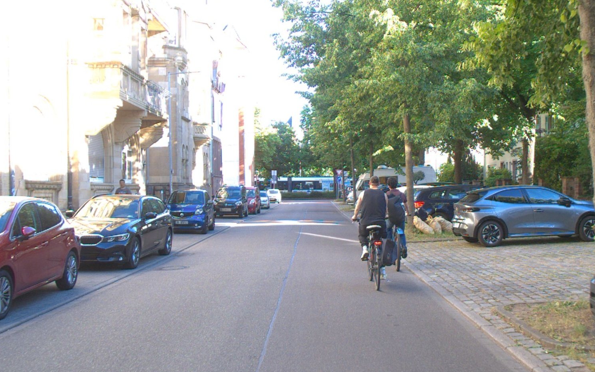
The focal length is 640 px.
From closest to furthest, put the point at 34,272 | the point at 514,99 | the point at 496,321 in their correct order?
the point at 496,321 → the point at 34,272 → the point at 514,99

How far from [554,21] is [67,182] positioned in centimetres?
1550

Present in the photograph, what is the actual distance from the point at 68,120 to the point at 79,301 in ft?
37.3

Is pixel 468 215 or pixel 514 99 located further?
pixel 514 99

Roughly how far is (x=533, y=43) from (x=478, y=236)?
23.7 feet

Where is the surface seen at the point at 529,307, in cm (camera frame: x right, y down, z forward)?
(298, 148, 814)

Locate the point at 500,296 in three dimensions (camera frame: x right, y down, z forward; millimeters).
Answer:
(2908, 1515, 9127)

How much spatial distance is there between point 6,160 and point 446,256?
10898 mm

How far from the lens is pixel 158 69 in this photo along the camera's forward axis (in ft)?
115

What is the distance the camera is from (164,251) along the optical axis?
16175 mm

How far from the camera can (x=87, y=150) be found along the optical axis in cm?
2092

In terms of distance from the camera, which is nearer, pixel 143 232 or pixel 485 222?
pixel 143 232

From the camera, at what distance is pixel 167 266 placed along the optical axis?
1475 centimetres

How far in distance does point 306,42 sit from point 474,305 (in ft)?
40.6

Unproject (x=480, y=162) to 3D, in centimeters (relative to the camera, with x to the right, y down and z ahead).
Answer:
(1940, -241, 6740)

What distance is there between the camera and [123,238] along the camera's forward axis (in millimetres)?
13312

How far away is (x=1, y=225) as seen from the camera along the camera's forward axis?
8.73m

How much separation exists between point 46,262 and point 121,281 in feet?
8.79

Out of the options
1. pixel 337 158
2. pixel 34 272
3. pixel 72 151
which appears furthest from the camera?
pixel 337 158

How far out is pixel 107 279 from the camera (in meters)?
12.5

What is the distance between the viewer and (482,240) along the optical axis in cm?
1575

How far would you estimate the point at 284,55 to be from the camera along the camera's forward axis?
19.8 metres

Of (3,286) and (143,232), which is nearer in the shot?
(3,286)
